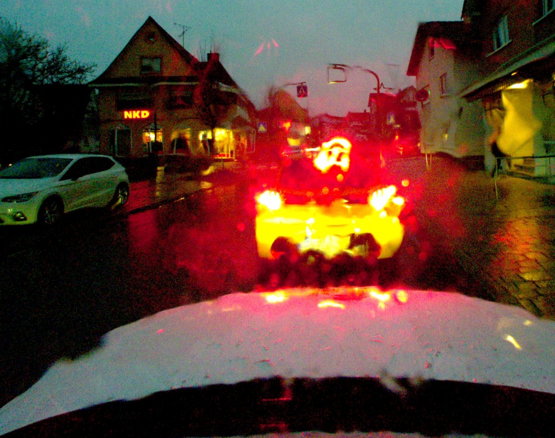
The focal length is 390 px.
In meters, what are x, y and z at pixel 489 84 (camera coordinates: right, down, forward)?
(7.41, -4.52, 12.14)

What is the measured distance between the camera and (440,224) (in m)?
6.76

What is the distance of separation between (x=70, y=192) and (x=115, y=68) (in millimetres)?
29862

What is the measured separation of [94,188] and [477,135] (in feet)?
59.1

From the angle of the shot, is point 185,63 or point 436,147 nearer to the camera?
point 436,147

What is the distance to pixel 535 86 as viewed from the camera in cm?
992

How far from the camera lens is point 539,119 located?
10052 millimetres

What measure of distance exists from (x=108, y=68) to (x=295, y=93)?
58.2 ft

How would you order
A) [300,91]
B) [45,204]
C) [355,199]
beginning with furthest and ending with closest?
[300,91] > [45,204] > [355,199]

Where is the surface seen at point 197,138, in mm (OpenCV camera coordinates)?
(-6954, -7125, 35390)

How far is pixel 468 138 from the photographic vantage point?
19.4 meters

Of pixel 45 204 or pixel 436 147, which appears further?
pixel 436 147

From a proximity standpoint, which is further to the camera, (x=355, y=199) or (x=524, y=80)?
(x=524, y=80)

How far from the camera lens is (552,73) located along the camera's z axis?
30.4 feet

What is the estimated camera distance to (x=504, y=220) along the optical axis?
643 centimetres

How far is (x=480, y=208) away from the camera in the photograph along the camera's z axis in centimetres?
756

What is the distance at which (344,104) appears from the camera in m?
21.2

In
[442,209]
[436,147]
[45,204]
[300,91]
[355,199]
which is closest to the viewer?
[355,199]

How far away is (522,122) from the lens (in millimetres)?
12230

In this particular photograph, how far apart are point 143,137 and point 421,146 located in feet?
79.7

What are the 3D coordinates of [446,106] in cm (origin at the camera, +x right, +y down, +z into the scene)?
(984, -628, 2080)

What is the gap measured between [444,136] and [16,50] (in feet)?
69.1

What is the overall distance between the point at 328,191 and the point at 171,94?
111 feet
